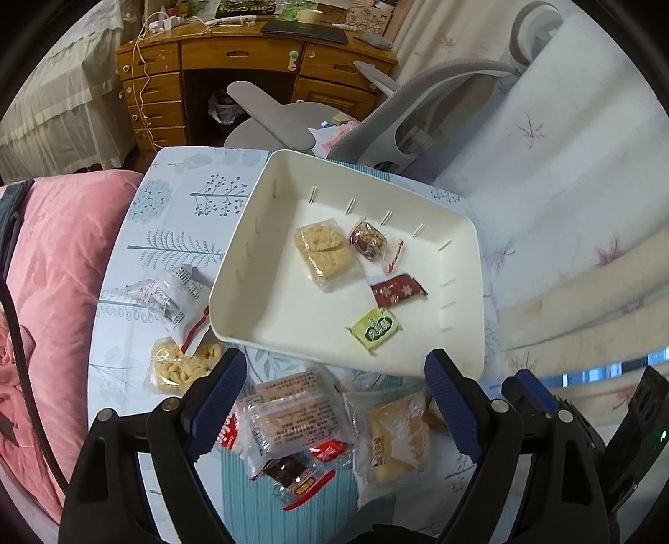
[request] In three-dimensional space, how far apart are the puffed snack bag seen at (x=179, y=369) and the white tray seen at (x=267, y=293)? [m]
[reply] 0.15 metres.
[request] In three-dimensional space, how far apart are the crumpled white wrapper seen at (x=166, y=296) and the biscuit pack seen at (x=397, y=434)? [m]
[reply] 0.30 metres.
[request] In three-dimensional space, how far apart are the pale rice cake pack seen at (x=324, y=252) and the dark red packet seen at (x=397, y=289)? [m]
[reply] 0.11 metres.
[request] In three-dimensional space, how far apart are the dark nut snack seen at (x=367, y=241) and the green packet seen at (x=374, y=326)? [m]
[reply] 0.12 metres.
